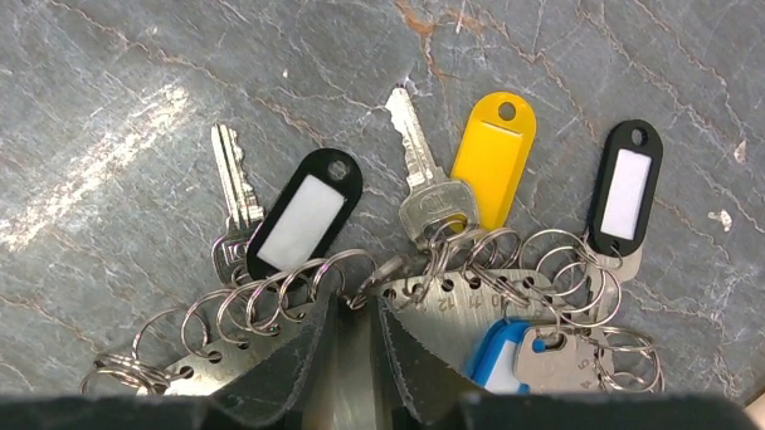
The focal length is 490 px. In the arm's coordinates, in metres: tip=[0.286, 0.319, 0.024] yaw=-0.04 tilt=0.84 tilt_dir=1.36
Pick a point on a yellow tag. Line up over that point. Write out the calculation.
Yellow tag: pixel (501, 131)
Where the gripper would land: (351, 306)
Gap right in the image: about 0.049 m
Gap up in the image: about 0.055 m
Image right, in the arm's axes = (cos(yaw), sin(yaw)) = (cos(-0.04), sin(-0.04)) = (0.999, -0.040)
Image up, in the arm's axes = (-sin(yaw), cos(yaw)) = (0.040, 0.999)
Move = gap right * image right + gap up * image up = 0.049 * (0.999, -0.040) + 0.055 * (0.040, 0.999) = (0.051, 0.053) m
Goal = tip + move = (0.286, 0.319) + (0.051, 0.053) = (0.337, 0.372) m
Length of the move = sqrt(0.051^2 + 0.053^2) = 0.074 m
Already lined up (within 0.02 m)? 0.074 >= 0.02, so no
